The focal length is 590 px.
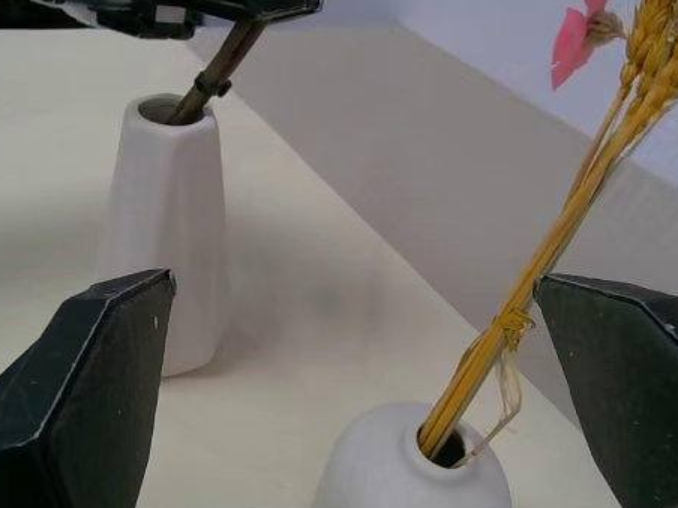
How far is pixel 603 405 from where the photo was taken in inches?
3.39

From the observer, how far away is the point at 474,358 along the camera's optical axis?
20.4cm

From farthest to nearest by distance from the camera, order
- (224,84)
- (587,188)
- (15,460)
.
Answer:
(224,84), (587,188), (15,460)

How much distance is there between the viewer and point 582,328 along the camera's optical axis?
0.301ft

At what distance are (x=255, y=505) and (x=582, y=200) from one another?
21.5cm

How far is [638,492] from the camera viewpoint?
79mm

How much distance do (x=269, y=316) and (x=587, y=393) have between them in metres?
0.322

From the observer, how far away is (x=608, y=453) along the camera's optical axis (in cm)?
8.5

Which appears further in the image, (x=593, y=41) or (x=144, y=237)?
(x=144, y=237)

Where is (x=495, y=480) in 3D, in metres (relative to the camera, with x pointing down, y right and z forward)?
(0.091, 0.063, 0.245)

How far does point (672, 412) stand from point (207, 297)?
0.886 feet

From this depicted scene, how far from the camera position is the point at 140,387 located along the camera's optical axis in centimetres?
8.5

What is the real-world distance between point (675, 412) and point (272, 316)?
1.122ft

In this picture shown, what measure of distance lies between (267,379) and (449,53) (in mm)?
649

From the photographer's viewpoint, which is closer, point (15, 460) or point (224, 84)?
point (15, 460)

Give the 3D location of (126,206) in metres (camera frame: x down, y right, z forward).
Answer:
(-0.024, -0.104, 0.283)

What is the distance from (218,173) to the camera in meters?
0.296

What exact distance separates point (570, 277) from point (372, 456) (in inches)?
6.01

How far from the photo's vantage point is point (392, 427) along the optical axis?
23.8 cm

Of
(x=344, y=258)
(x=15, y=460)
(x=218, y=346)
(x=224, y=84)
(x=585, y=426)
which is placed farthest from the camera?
(x=344, y=258)

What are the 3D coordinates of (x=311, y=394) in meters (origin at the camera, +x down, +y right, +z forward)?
(0.085, -0.017, 0.359)

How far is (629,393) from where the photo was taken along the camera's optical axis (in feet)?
0.262

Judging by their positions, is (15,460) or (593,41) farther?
(593,41)
